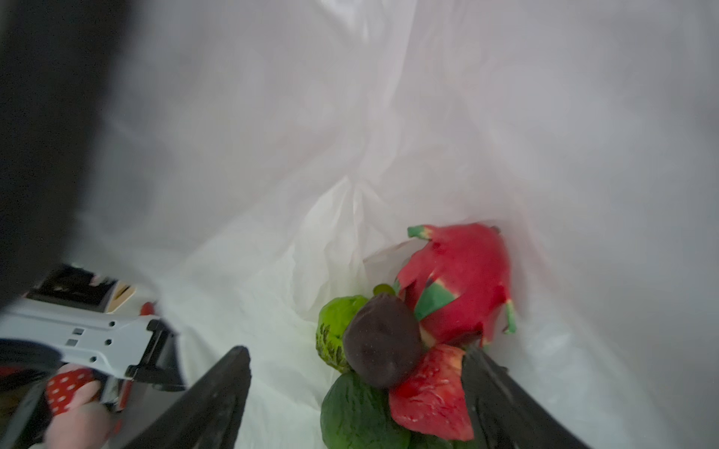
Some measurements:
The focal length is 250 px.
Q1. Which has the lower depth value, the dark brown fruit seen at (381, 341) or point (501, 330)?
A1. The dark brown fruit seen at (381, 341)

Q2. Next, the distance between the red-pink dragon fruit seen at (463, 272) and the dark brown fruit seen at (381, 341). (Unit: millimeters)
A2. ~84 millimeters

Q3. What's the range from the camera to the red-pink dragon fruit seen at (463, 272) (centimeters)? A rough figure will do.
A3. ~20 centimeters

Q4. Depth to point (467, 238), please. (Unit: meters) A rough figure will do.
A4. ~0.22 meters

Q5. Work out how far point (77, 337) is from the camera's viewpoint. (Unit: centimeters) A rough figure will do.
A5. ~28 centimeters

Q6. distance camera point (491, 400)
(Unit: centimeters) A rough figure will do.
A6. ~8 centimeters

